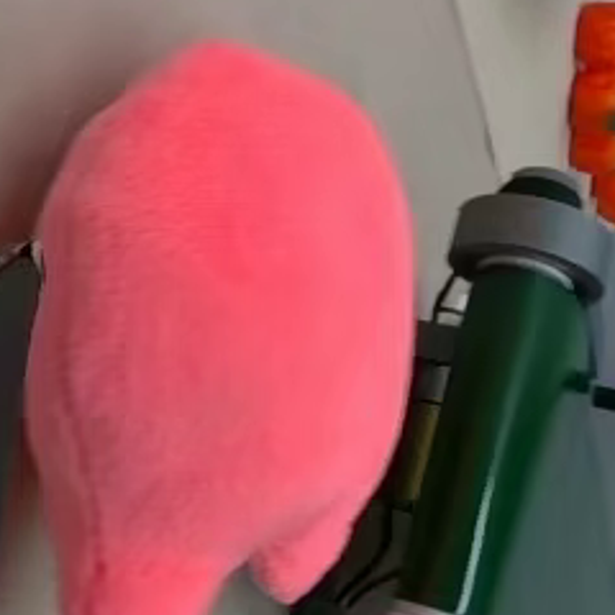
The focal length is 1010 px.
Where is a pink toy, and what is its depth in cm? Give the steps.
Location: (219, 360)
Opposite edges: (219, 44), (219, 588)
Span in pixels = 588 - 44 = 544 px
Real span ~ 7.9 cm
Distance from the camera = focal length * real span / span in pixels = 1010 * 7.9 / 544 = 14.7 cm
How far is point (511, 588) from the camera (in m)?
0.215
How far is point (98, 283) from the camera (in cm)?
13.0
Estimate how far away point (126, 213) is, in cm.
13.3
